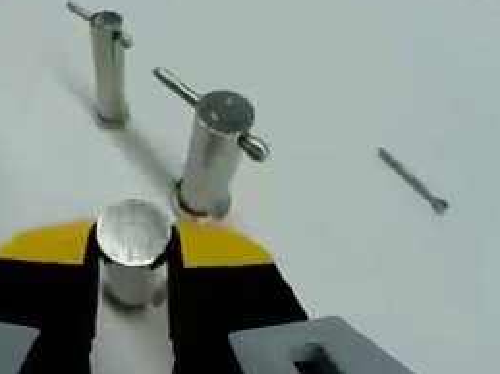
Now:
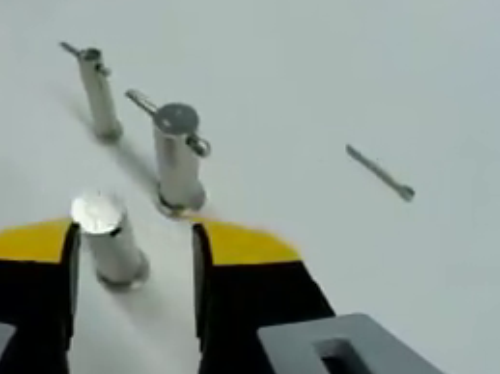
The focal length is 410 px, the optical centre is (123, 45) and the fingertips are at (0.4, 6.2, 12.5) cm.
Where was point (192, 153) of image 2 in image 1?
[241, 154]
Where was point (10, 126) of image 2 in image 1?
out of view
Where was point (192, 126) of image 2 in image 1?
[244, 121]
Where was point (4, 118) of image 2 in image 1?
out of view
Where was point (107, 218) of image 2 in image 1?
[144, 245]
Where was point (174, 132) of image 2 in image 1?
[224, 128]
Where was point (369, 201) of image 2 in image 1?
[400, 213]
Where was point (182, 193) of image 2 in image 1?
[208, 199]
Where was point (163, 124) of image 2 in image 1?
[210, 117]
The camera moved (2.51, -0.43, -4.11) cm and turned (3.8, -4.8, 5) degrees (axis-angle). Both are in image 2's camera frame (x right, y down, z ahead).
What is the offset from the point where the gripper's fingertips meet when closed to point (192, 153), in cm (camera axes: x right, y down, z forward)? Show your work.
Match in image 1: (241, 154)
Lens distortion: small
Without the rotation = (241, 154) rotated by (-3.8, 4.8, -5) degrees = (293, 175)
Shift in x = 293 − 192 = 101 px
Pixels from centre = 293 − 123 = 170 px
Depth = (focal length × move right − pixels from centre × move ahead) / shift = (410 × 2.51 − 170 × (-4.11)) / 101 = (1029.1 − (-698.7)) / 101 = 1727.8 / 101 = 17.1 cm
Right of the camera ≈ 3.0 cm
Down from the camera ≈ 4.7 cm
Offset = (right, down, depth) − fingertips = (3.0, 4.7, 17.1) − (0.4, 6.2, 12.5) = (2.6, -1.5, 4.6) cm
Between the fingers? no
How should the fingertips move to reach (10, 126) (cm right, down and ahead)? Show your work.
Match in image 1: out of view, so can't triangulate
Depth ≈ 26.0 cm
Right of the camera ≈ -7.5 cm
Down from the camera ≈ 5.3 cm
Offset = (right, down, depth) − fingertips = (-7.5, 5.3, 26.0) − (0.4, 6.2, 12.5) = (-7.9, -0.9, 13.5) cm
Between the fingers? no
